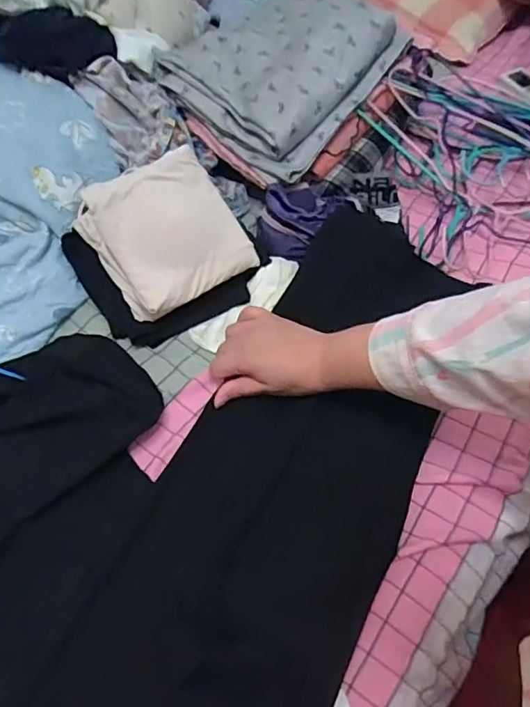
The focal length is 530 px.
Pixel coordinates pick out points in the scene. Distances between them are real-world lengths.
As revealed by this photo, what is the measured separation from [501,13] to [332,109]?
1.504ft

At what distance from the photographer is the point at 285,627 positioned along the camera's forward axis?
45.4cm

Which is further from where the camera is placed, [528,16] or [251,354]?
[528,16]

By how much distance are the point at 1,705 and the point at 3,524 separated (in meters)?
0.14

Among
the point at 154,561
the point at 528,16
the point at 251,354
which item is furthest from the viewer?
the point at 528,16

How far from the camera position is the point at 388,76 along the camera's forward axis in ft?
2.35

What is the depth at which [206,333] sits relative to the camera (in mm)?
626

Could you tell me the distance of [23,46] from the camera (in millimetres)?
641

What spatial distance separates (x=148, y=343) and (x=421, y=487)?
33.3 centimetres

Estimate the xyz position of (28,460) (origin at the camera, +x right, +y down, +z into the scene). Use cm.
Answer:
(-22.7, 10.2, 50.6)

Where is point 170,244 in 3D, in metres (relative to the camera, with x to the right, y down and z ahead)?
(-0.108, -0.125, 0.613)

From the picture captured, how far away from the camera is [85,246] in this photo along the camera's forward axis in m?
0.62

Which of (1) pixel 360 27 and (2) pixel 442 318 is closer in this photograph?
(2) pixel 442 318

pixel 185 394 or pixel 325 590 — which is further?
pixel 185 394

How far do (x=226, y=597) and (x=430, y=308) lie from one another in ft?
1.00

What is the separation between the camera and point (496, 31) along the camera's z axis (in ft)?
3.04

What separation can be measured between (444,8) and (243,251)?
0.63m

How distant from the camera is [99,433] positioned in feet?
1.72

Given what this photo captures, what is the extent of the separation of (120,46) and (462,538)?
2.315ft

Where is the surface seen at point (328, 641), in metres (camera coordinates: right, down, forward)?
(0.053, 0.242, 0.449)

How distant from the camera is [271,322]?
56.3 cm

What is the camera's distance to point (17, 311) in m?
0.60

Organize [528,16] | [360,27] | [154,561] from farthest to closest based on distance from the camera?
1. [528,16]
2. [360,27]
3. [154,561]
